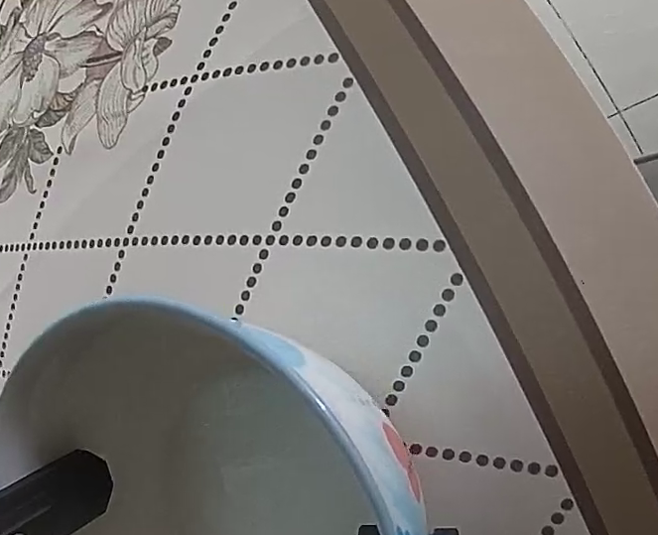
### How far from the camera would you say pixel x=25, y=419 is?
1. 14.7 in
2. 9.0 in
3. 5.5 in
3.

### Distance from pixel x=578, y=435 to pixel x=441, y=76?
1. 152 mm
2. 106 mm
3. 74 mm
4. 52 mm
2.

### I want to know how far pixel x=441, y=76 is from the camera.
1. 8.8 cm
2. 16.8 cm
2.

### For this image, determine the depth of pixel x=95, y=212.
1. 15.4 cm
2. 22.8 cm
2.

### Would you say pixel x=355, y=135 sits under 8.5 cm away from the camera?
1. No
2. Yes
1.

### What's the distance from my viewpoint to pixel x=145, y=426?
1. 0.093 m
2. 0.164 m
2.

